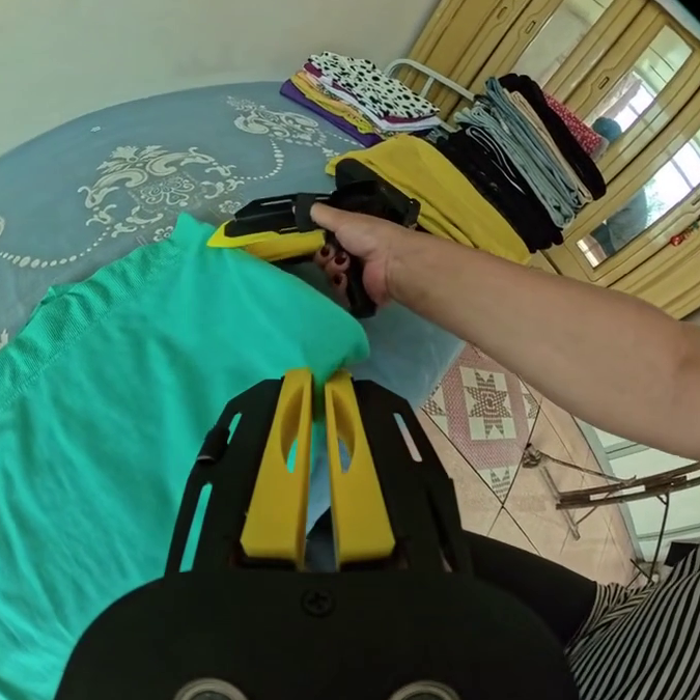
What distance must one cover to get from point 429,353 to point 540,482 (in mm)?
1347

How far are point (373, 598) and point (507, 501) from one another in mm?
1392

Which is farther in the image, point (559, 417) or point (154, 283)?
point (559, 417)

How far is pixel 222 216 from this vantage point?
40.0 cm

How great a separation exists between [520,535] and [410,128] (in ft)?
5.372

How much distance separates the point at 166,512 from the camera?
0.650 feet

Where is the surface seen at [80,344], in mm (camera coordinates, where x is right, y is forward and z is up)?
(-286, 226, 14)

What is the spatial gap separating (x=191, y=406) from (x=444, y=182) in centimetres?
68.1

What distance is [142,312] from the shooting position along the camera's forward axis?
27.3 centimetres

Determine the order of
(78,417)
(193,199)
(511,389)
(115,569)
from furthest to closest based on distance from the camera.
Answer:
(511,389), (193,199), (78,417), (115,569)

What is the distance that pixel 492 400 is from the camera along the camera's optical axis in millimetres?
1279

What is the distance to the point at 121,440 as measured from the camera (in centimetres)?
21.0

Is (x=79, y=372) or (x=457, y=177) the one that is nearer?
(x=79, y=372)

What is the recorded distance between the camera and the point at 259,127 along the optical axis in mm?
577

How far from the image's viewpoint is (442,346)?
44.8 cm

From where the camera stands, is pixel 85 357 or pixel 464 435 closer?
pixel 85 357

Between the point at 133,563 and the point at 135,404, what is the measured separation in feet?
0.502

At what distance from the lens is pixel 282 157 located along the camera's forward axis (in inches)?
21.17

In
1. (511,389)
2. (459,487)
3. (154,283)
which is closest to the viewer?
(154,283)

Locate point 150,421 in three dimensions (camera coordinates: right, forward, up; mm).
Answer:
(-190, 230, -65)

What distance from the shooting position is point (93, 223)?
0.306m

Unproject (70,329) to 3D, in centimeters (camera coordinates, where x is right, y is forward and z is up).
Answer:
(-30.4, 22.5, 3.3)

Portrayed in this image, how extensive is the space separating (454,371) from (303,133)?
1.050 metres
